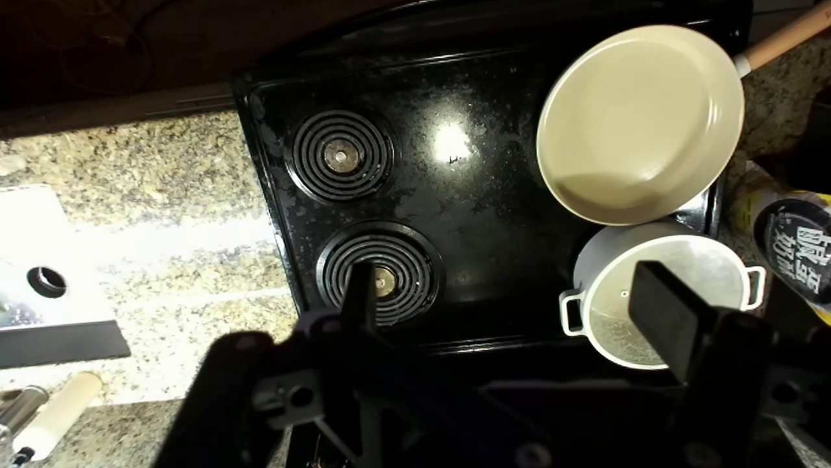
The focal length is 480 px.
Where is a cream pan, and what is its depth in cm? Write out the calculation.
Position in the image: (639, 123)
Edges: (609, 38), (739, 134)
Size in the image = sqrt((739 - 609)**2 + (134 - 38)**2) = 162 px
Real size ~ 23.4 cm
Depth = focal length * real size / size in the image = 480 * 23.4 / 162 = 69.3 cm
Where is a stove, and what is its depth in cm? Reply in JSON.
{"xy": [468, 194], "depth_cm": 78.2}
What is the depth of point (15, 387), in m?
1.016
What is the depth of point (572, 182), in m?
0.751
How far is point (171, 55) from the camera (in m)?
1.496
